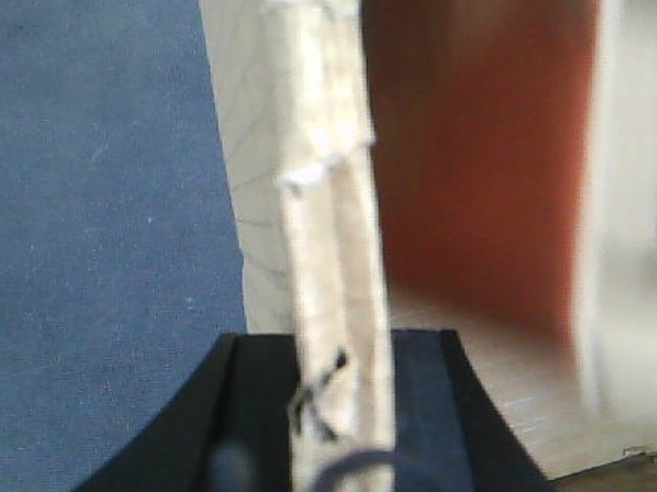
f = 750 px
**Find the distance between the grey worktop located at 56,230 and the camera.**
55.2 centimeters.

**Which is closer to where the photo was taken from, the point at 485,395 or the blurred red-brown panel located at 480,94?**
The point at 485,395.

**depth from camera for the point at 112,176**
58.1 centimeters.

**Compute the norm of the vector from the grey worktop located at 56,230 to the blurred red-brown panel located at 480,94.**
43.9 centimeters.

